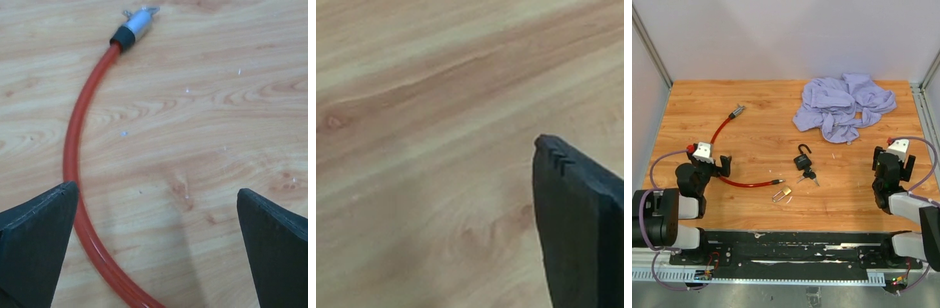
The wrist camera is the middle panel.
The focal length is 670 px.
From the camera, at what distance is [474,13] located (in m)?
0.244

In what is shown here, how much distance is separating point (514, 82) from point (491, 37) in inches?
0.73

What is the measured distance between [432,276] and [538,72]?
0.084m

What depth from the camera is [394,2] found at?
23.4cm

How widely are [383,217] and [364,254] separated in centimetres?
1.3

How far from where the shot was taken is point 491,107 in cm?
23.6

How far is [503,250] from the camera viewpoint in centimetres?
22.5

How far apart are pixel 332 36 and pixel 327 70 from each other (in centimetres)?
1.3

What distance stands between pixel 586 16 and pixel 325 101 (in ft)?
0.356

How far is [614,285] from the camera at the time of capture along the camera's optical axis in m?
0.103

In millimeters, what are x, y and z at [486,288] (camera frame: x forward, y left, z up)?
(219, -5, -42)

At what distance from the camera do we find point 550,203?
140 millimetres

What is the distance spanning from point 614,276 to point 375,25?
0.492ft

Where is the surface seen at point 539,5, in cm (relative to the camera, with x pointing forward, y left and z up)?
(25.4, -2.6, 5.7)

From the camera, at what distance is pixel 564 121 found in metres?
0.245

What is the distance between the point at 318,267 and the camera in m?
0.202

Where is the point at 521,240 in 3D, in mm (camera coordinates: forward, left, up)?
(227, -16, -28)

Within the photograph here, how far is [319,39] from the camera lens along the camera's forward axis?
220 mm
